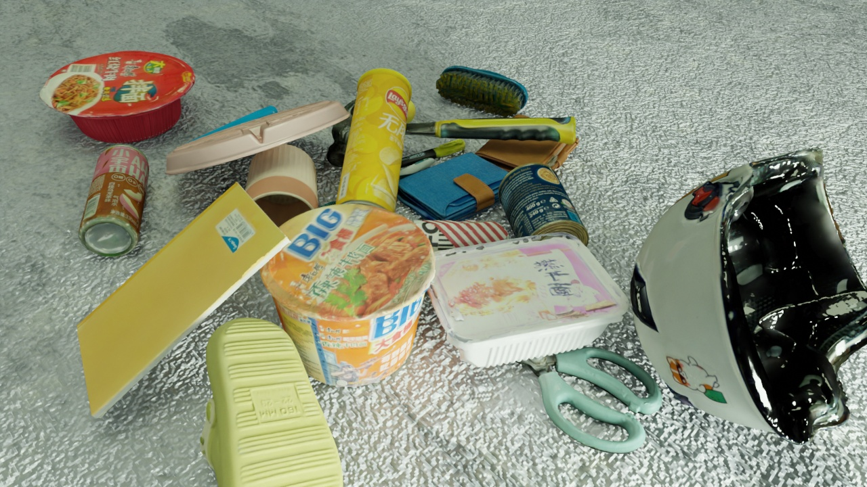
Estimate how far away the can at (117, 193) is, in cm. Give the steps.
Opposite edges: (123, 144), (105, 256)
Real size parallel to the image plane: about 12.8 cm
Size in pixels = sqrt((123 - 105)^2 + (256 - 144)^2) = 113 px
Focal length: about 620 px
Depth = focal length * real size / size in pixels = 620 * 12.8 / 113 = 70.2 cm
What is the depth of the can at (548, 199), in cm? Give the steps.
Opposite edges: (542, 164), (584, 244)
Real size parallel to the image plane: about 10.3 cm
Size in pixels = sqrt((584 - 542)^2 + (244 - 164)^2) = 90 px
Depth = focal length * real size / size in pixels = 620 * 10.3 / 90 = 71.0 cm
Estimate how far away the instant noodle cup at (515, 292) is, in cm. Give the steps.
Opposite edges: (437, 316), (618, 285)
Real size parallel to the image plane: about 17.7 cm
Size in pixels = sqrt((618 - 437)^2 + (316 - 285)^2) = 184 px
Depth = focal length * real size / size in pixels = 620 * 17.7 / 184 = 59.6 cm
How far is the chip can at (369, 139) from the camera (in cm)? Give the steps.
Opposite edges: (388, 69), (366, 204)
Real size parallel to the image plane: about 16.5 cm
Size in pixels = sqrt((388 - 366)^2 + (204 - 69)^2) = 137 px
Depth = focal length * real size / size in pixels = 620 * 16.5 / 137 = 74.7 cm
